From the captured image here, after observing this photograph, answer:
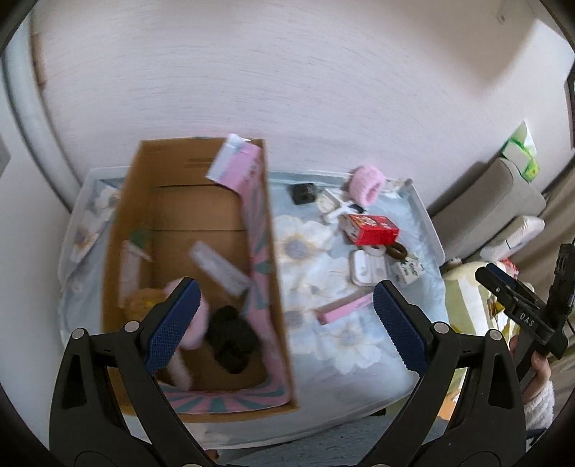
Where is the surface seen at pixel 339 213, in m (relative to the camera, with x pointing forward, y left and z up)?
(0.371, -0.093, 0.038)

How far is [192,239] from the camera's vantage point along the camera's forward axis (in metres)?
0.285

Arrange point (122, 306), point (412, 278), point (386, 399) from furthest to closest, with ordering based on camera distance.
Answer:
1. point (412, 278)
2. point (386, 399)
3. point (122, 306)

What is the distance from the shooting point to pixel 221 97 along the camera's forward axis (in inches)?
8.46

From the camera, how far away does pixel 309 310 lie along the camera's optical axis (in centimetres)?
28.6

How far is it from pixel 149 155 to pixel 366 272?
0.363 m

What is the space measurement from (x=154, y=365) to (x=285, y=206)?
0.322 m

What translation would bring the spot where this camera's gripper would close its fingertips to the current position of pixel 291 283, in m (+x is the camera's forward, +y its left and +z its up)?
(0.170, -0.009, -0.032)

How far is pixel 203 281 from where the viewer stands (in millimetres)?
263

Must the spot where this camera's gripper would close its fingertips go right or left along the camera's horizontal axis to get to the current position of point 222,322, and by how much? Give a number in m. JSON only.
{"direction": "left", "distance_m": 0.069}

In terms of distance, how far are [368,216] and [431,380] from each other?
33.7 centimetres

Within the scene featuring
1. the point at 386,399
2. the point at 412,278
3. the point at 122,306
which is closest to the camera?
the point at 122,306

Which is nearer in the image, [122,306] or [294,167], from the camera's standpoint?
[122,306]

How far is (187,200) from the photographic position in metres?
0.307

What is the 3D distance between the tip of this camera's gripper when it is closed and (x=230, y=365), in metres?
0.141

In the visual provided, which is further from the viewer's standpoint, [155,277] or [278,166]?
[278,166]

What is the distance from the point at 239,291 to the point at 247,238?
0.264 feet

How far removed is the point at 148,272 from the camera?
0.241m

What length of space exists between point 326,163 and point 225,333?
0.306 metres

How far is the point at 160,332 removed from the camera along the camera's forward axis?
7.0cm

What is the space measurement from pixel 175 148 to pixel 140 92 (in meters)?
0.095

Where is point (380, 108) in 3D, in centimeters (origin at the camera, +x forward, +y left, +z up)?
(27.7, -14.5, 19.5)

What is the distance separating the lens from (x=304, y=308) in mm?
286

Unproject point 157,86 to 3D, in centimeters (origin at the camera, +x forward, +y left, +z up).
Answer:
(18.0, 14.8, 17.2)

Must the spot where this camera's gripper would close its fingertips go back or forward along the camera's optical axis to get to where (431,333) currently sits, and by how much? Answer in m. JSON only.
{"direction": "back", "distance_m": 0.066}

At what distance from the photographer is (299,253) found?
1.079 ft
